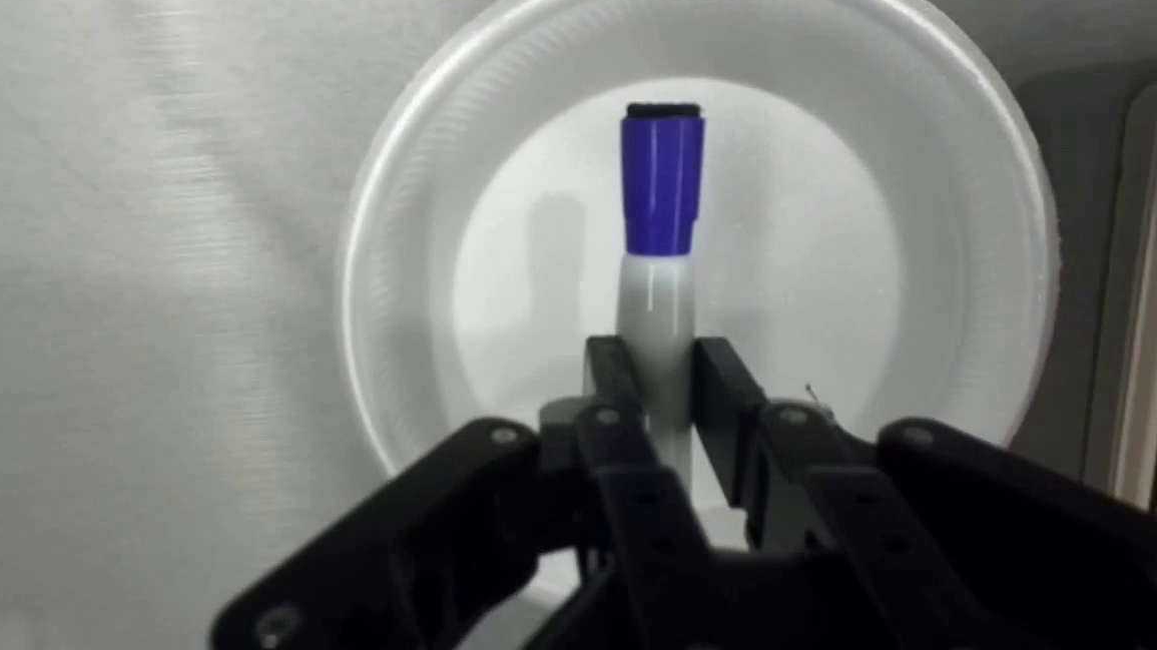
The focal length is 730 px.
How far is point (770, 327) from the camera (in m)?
0.26
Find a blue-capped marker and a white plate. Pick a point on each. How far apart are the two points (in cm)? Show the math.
Blue-capped marker: pixel (660, 125), depth ≈ 15.5 cm
White plate: pixel (879, 257), depth ≈ 25.1 cm
Offset in the image plane ≈ 9.6 cm
Depth offset = 25.1 - 15.5 = 9.6 cm
Distance = √(offset in the image plane² + depth offset²) = √(9.6² + 9.6²) = 13.6 cm
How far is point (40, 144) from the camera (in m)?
0.24
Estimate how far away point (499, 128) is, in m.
0.23
